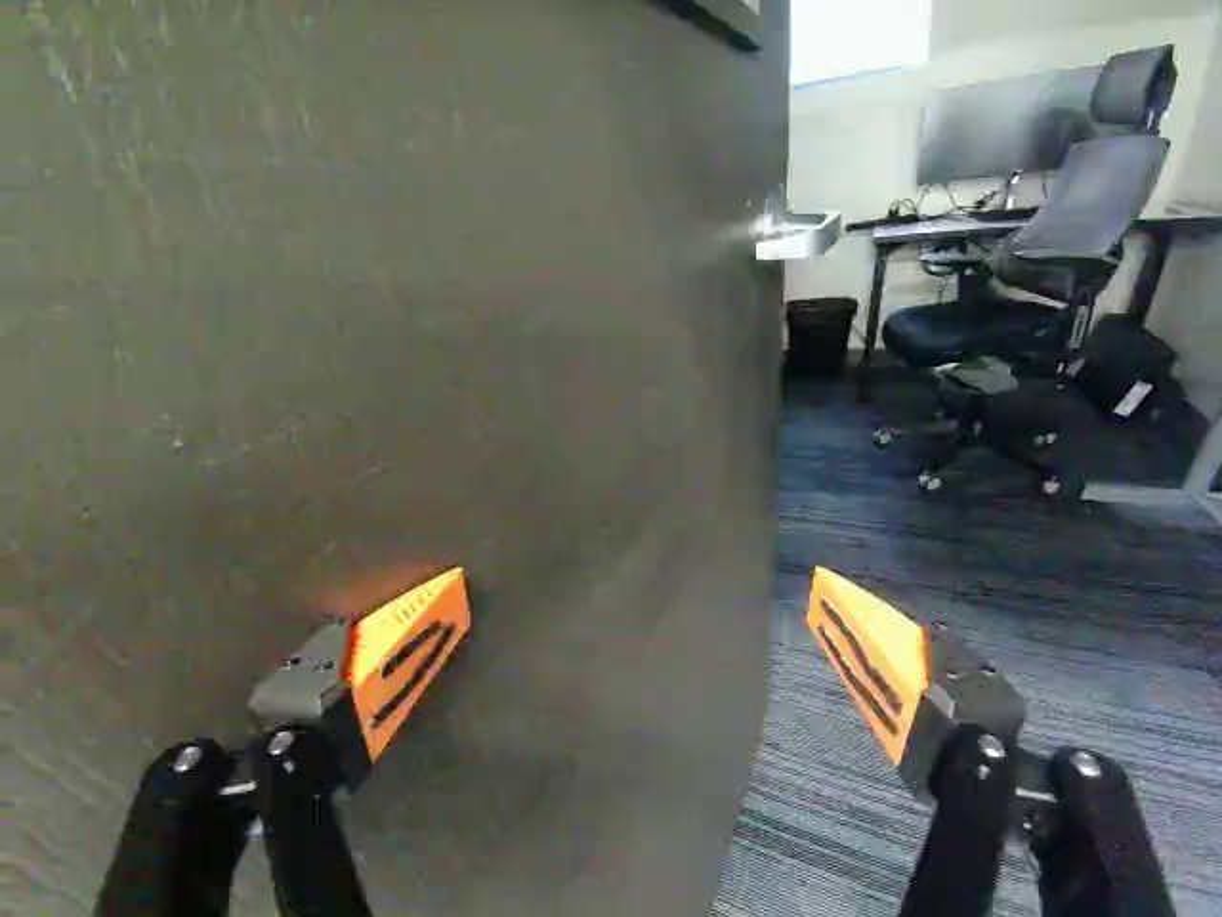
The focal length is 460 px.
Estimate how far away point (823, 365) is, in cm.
266.6
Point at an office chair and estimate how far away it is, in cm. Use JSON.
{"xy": [1098, 201], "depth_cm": 130.6}
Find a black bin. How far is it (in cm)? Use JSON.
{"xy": [823, 335], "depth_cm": 256.1}
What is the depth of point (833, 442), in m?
2.036
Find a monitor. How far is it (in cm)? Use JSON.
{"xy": [995, 134], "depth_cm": 196.0}
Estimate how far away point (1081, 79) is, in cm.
176.8
